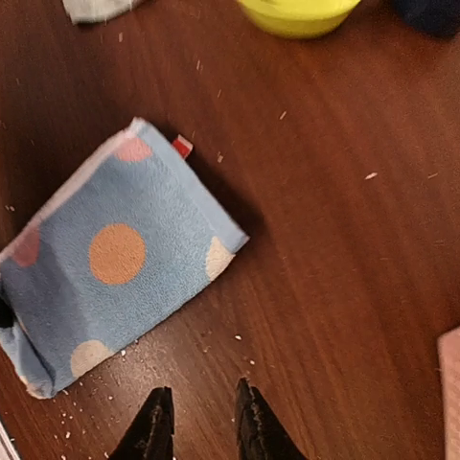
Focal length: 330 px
The towel at <131, 237> lies ahead of the gripper tips, along the gripper axis, by 15.2 centimetres.
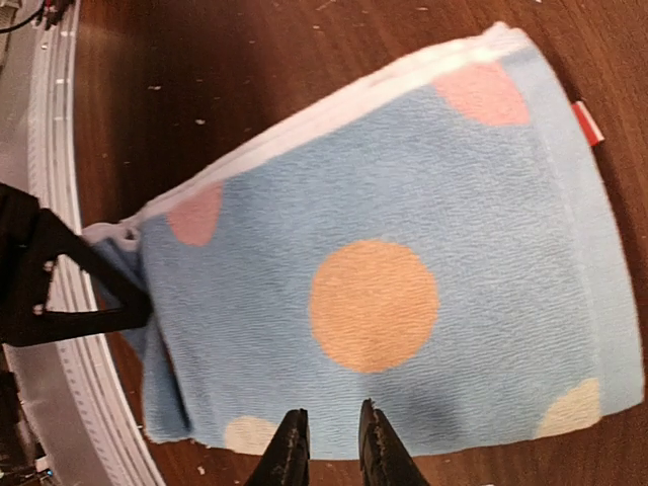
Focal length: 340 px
The towel at <408, 247> lies ahead of the gripper tips, along the gripper axis, by 3.6 centimetres.
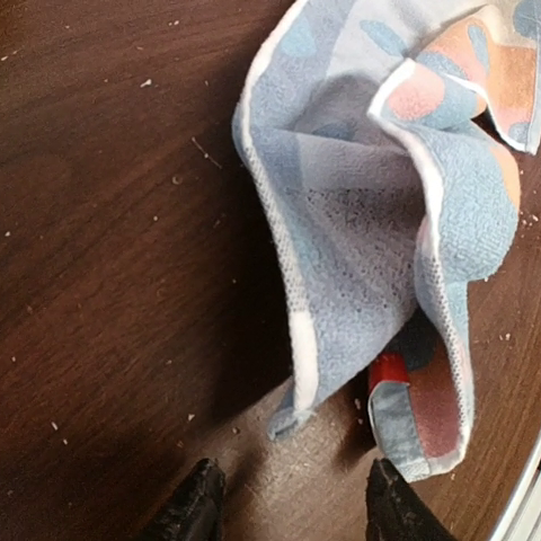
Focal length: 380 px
The patched towel at <389, 196> lies ahead of the gripper tips, along the gripper axis, by 6.0 centimetres.
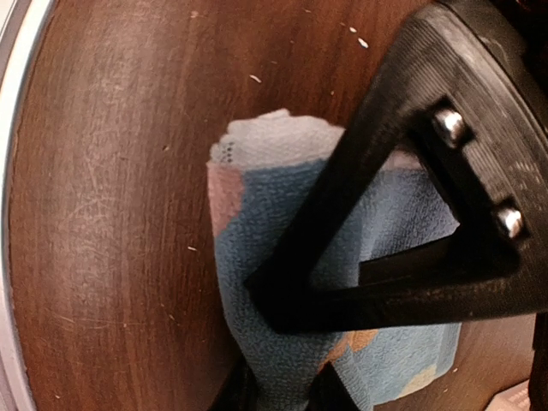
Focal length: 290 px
The towel at <259, 187> lies ahead of the gripper tips, along the gripper axis, by 0.7 centimetres.
